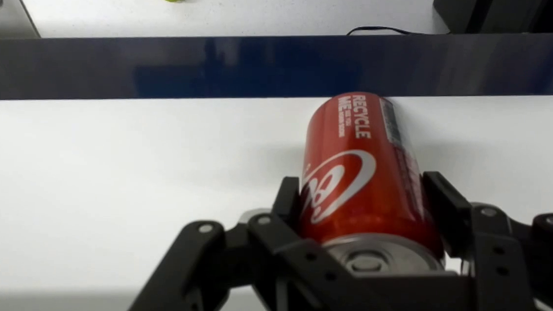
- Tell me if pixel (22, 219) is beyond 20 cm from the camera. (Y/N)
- Y
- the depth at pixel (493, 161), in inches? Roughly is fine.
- around 9 in
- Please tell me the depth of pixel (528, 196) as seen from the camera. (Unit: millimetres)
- around 249 mm
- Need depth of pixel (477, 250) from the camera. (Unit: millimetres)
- around 91 mm
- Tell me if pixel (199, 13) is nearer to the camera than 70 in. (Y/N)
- Y
